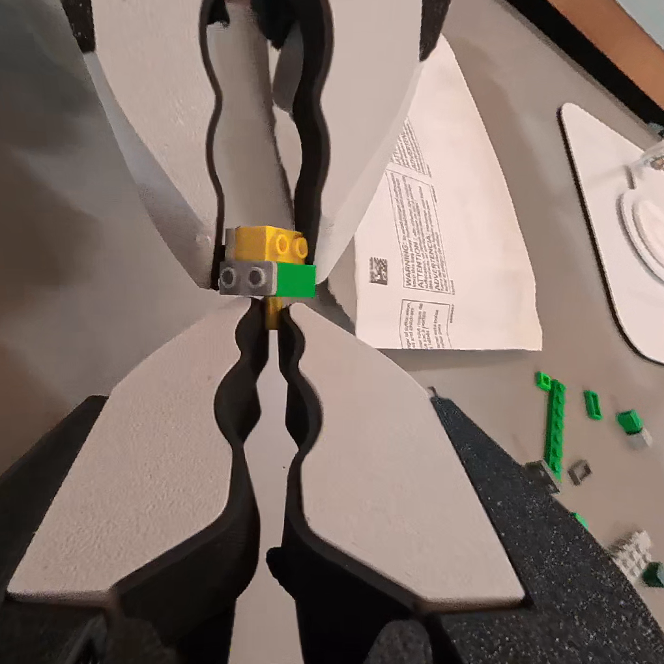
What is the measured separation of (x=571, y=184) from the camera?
0.418 meters

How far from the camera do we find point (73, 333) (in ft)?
0.509

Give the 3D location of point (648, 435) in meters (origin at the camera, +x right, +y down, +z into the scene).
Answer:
(0.180, 0.061, 0.328)

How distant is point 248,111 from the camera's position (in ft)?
0.784

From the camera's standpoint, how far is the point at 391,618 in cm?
6.4

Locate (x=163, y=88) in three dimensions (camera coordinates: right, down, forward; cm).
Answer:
(-3.5, -5.0, 10.7)

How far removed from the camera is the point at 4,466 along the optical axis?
5.14 inches

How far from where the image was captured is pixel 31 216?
16.0cm

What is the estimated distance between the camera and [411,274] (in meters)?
0.225

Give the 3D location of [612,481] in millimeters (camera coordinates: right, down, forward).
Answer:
(149, 82, 303)

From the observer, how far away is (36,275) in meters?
0.154

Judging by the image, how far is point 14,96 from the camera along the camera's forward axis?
17.2 centimetres
